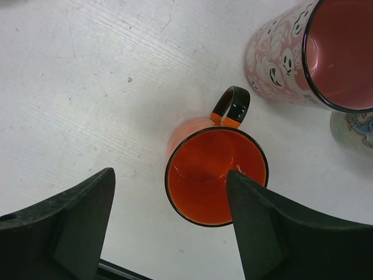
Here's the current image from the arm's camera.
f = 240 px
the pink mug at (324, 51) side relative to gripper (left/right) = right
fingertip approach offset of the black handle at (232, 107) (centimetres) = 7
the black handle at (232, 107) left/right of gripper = right
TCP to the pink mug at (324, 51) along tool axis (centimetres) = 15
